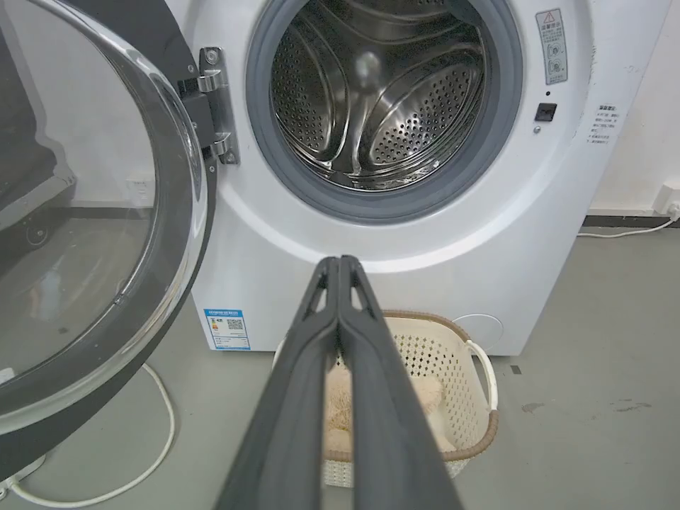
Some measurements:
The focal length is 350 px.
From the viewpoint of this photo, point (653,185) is 100.2 centimetres away.
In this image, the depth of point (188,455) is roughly 55.2 centimetres.
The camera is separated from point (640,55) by 35.5 centimetres.
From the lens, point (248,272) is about 55.8 centimetres away.
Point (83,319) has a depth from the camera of 32.1 centimetres.
